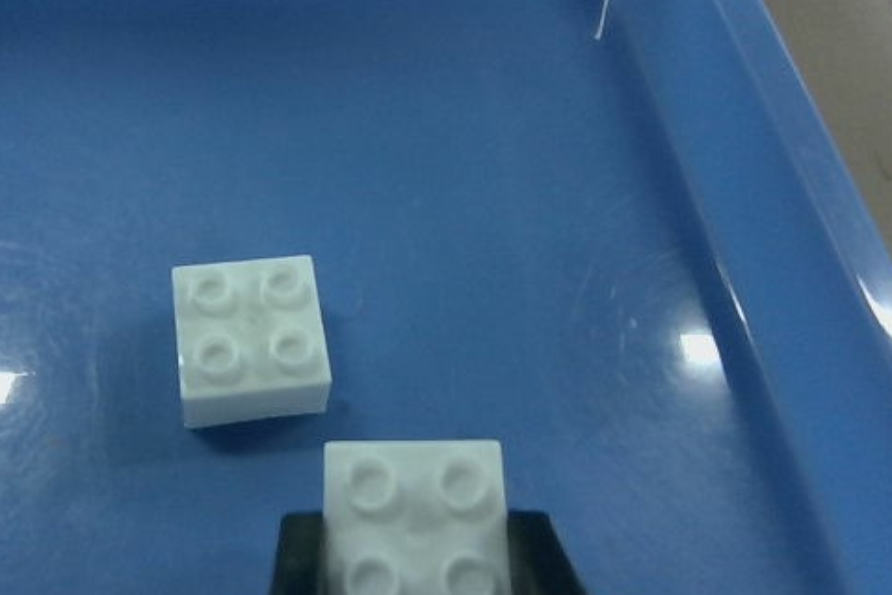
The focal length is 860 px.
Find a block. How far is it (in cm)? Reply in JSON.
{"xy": [415, 514], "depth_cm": 14.9}
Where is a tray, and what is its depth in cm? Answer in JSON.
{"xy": [485, 79], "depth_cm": 26.0}
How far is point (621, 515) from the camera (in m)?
0.198
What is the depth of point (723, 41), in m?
0.242
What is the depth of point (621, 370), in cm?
21.6
